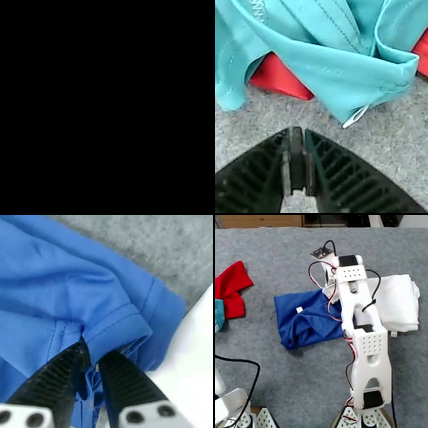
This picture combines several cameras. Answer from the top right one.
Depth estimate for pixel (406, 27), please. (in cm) Roughly 21.8 cm from the viewpoint.
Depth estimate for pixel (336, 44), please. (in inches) About 7.9 in from the camera.
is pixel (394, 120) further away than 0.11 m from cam Yep.
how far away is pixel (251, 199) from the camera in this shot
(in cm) 10.1 cm or so.
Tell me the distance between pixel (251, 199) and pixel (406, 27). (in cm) They're about 14.6 cm apart.
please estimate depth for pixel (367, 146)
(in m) Roughly 0.258 m.
